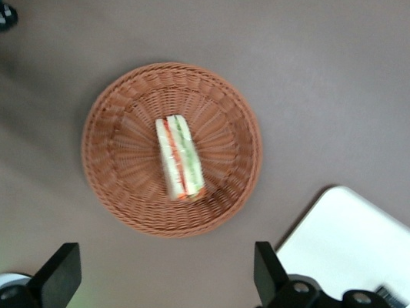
The distance of the sandwich located at (179, 156) from the cream tray located at (356, 240) is about 41.4 cm.
In this photo, of the cream tray located at (356, 240) and the sandwich located at (179, 156), the more distant one is the cream tray.
From the viewpoint of this photo, the round reddish-brown basket located at (121, 113) is 50.5 cm away.
The actual distance between the round reddish-brown basket located at (121, 113) and the spot at pixel (206, 301) is close to 42.3 cm.
As the crow flies, the spot at pixel (228, 4) to the spot at pixel (112, 172) is 34.6 cm.
The segment joining the spot at pixel (0, 183) and the spot at pixel (389, 208) has a length of 74.2 cm.
The photo places the spot at pixel (65, 212) at a depth of 56.4 cm.
Measured in 3D, the distance from the spot at pixel (225, 258) to the spot at pixel (65, 212) is 32.4 cm.
